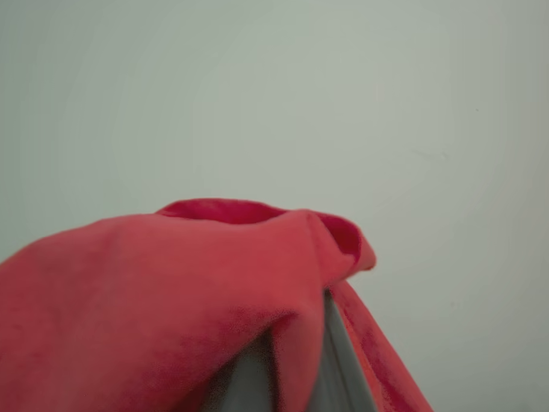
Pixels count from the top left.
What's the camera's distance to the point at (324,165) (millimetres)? 495 mm
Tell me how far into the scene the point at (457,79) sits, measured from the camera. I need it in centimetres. 48 cm
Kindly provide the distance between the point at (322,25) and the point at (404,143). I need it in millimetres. 228 mm
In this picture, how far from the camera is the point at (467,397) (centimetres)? 54 cm
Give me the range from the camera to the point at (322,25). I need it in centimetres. 47 cm
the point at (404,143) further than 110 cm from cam nope
